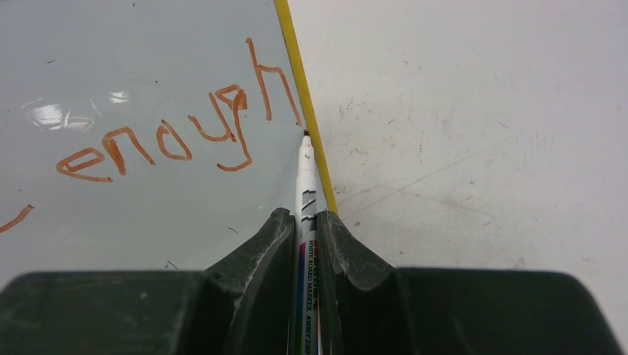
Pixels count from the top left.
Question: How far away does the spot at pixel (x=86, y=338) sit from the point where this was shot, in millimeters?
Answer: 28

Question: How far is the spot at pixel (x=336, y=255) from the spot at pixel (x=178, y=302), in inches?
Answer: 2.4

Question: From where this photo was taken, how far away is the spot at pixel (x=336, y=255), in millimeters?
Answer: 88

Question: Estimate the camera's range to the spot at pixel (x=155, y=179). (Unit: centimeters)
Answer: 16.4

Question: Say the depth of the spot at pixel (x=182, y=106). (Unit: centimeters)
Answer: 14.7

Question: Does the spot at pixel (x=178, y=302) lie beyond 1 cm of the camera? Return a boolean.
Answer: True

